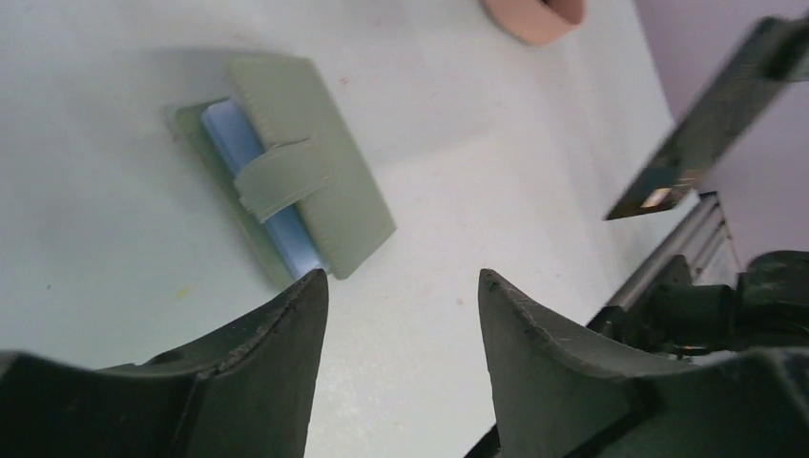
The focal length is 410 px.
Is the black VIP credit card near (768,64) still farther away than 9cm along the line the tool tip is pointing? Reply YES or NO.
NO
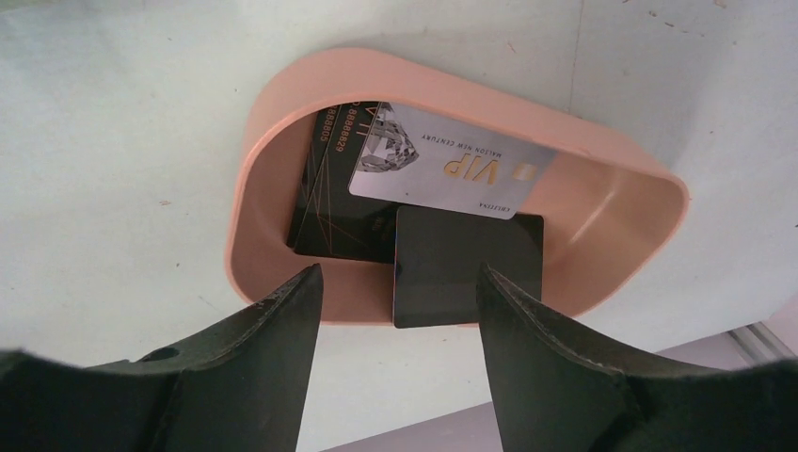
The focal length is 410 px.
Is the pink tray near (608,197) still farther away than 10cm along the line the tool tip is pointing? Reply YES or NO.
NO
